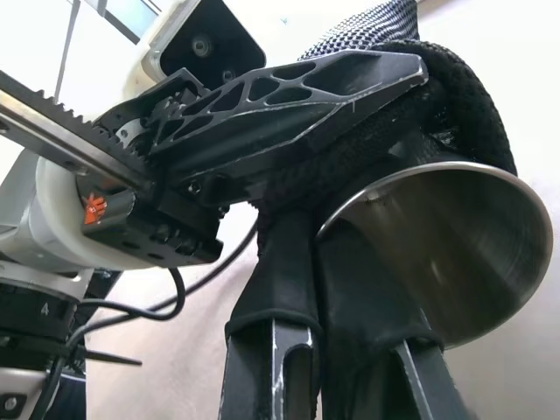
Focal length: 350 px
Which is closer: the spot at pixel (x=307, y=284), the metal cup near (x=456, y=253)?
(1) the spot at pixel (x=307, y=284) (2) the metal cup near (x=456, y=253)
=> (1)
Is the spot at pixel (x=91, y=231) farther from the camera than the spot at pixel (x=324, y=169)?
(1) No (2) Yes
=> (2)
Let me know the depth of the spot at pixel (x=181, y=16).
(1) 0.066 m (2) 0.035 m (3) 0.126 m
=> (3)
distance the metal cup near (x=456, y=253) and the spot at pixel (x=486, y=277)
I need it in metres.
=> 0.012 m
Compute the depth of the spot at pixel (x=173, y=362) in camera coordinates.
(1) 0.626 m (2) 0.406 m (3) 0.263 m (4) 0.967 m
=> (3)
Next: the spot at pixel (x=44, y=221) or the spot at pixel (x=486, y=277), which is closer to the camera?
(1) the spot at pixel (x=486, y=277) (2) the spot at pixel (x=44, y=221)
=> (1)
